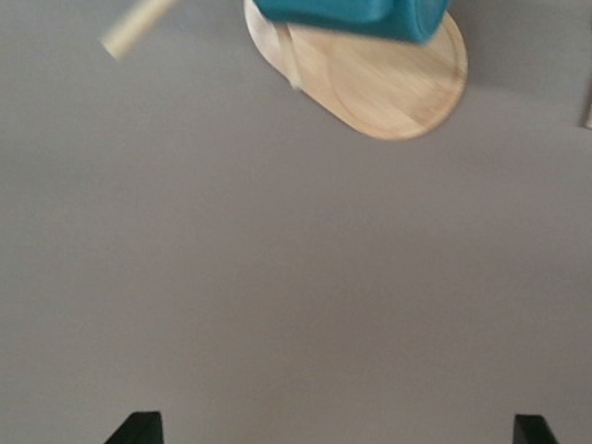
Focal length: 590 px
Q: When you look at this picture and think about how far things are from the camera, which would you say is nearer, the spot at pixel column 473, row 66 or the spot at pixel column 110, row 336?
A: The spot at pixel column 473, row 66.
Q: Could you work out the distance between the spot at pixel column 110, row 336 and the spot at pixel column 479, row 323? (Unit: cm)
A: 39.2 cm.
Q: What's the range from the camera to the spot at pixel column 548, row 143? (Unit: cm)
A: 55.3 cm.
Q: Depth estimate for the spot at pixel column 390, row 100, please. (Unit: cm)
A: 55.4 cm.
Q: Guess how far the spot at pixel column 479, row 323 is from the lens. (Unit: cm)
A: 60.6 cm.
Q: What distance separates the spot at pixel column 473, row 66 from the spot at pixel column 390, row 100? (Unit: cm)
A: 8.5 cm.
Q: Estimate depth: the spot at pixel column 58, row 23. (Unit: cm)
A: 58.8 cm.
